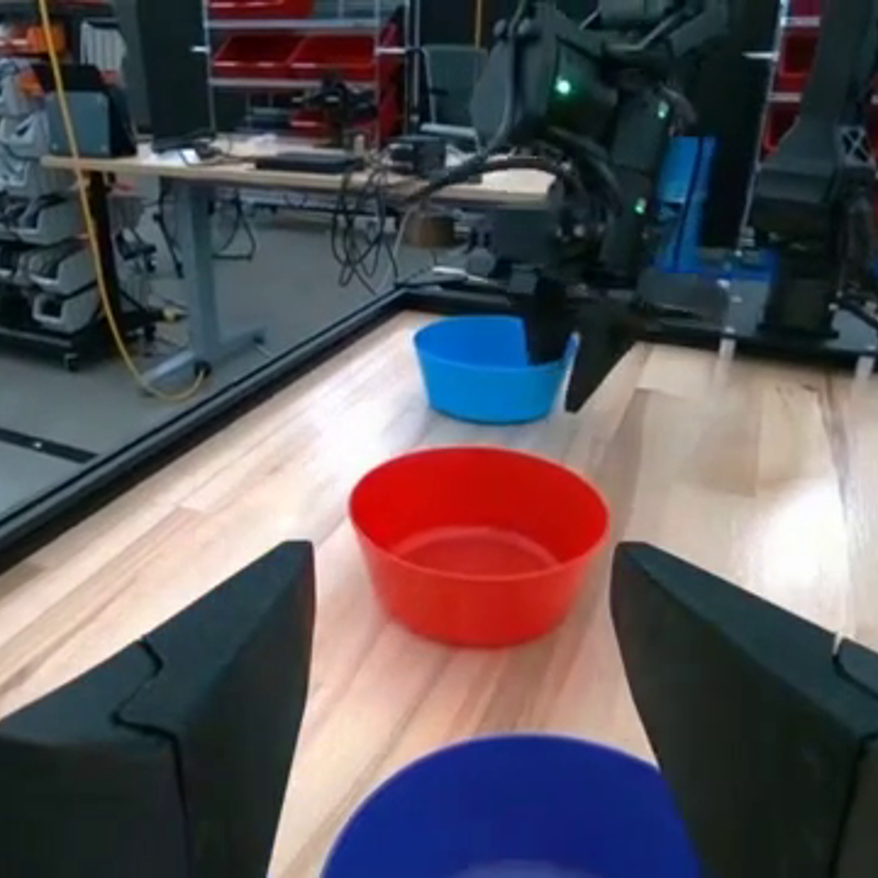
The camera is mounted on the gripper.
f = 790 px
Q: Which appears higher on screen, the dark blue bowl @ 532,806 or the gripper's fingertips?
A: The gripper's fingertips are higher in the 2D image.
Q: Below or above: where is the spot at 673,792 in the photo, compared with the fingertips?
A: In the photo, the spot at 673,792 is below the fingertips.
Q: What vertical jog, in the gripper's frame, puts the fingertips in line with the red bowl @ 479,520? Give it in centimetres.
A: The up/down offset of the red bowl @ 479,520 from the tool axis, in the gripper's own frame, is 12.6 cm down.
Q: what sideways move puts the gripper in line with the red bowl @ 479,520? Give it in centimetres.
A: I'd say 3.3 cm to the right.
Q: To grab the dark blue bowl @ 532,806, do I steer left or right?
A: From what I can see, right.
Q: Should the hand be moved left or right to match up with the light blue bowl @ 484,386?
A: Confirmed: right.
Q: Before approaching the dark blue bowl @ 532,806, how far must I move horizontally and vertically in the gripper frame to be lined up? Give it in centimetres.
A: The alignment correction needed for the dark blue bowl @ 532,806 in the gripper's frame is 3.1 cm to the right and 13.1 cm down.
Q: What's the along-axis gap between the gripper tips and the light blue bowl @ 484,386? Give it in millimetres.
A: 429 mm along the approach axis.
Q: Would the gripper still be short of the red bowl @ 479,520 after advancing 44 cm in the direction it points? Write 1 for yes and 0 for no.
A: 0
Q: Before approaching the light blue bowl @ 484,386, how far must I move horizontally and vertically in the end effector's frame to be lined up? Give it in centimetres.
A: Go 4.8 cm to the right and 9.2 cm down.
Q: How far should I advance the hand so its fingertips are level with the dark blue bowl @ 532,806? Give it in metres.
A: 0.093 m along the approach axis.
